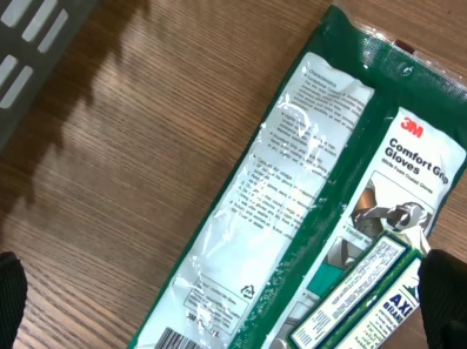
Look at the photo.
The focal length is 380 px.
Along where the gripper points, the separation between its tips and the green glove pack seen at column 342, row 219 is 11.9 cm.
Relative to the jaws, the side-to-side position of the green glove pack seen at column 342, row 219 is 7.3 cm right.
